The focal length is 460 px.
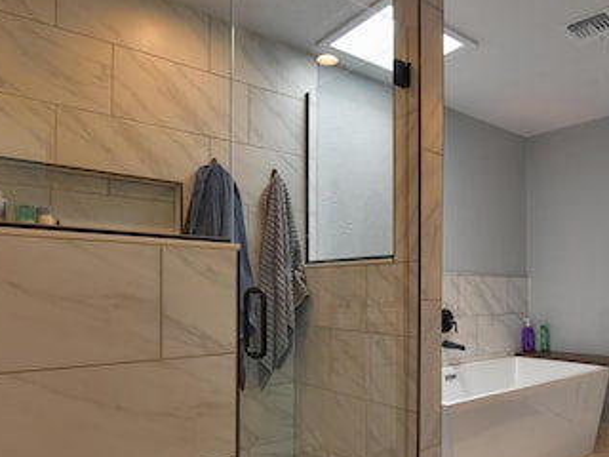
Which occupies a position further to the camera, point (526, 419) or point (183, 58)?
point (526, 419)

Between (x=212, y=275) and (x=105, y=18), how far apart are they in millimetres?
914

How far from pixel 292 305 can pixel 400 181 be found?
870 millimetres

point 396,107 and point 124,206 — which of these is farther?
point 396,107

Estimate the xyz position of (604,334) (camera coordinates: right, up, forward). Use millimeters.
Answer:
(2280, -792, 3095)

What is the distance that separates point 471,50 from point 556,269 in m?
1.96

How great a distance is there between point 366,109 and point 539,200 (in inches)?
87.2

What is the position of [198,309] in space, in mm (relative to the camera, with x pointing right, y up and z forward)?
(-268, -226, 1309)

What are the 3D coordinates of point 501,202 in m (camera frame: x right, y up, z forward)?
(1.60, 0.21, 3.58)

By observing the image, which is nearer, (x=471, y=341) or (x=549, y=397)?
(x=549, y=397)

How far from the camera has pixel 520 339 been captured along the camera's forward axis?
3496 millimetres

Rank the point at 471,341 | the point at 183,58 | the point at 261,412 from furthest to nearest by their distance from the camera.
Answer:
the point at 471,341 > the point at 261,412 > the point at 183,58

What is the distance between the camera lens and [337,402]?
2.11 metres

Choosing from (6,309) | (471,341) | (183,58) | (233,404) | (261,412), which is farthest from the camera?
(471,341)

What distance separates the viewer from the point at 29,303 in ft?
3.74

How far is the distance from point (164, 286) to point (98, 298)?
148 millimetres

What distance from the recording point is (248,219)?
2269 mm

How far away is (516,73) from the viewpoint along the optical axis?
271cm

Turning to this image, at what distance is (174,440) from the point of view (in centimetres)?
124

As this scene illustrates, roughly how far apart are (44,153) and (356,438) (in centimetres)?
155

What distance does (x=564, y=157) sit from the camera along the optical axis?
11.6 ft

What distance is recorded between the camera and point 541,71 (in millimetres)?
2651

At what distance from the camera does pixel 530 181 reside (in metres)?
3.76
